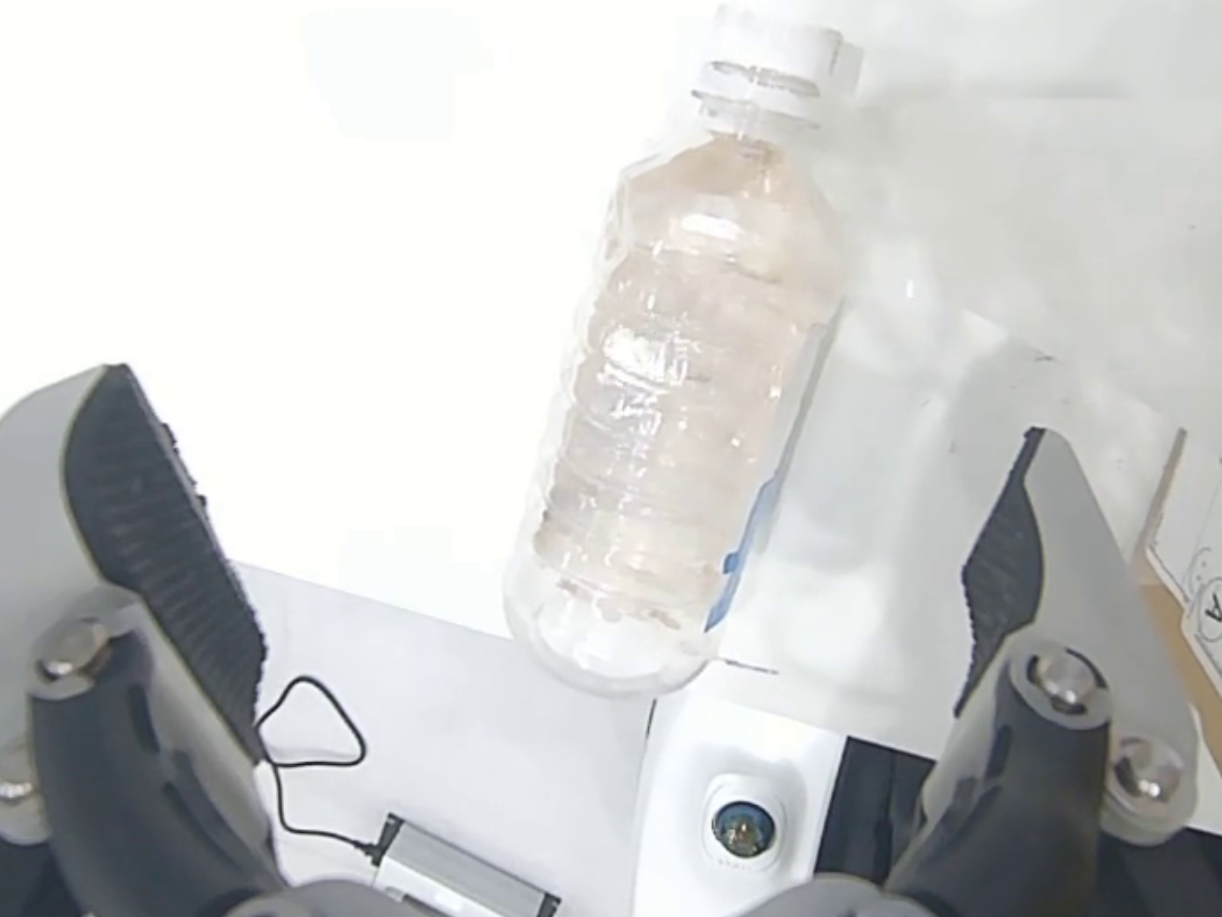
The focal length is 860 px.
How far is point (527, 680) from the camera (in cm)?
114.6
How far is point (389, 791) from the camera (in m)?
1.277
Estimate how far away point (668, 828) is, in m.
0.677
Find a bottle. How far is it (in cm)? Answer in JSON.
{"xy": [721, 259], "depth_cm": 19.6}
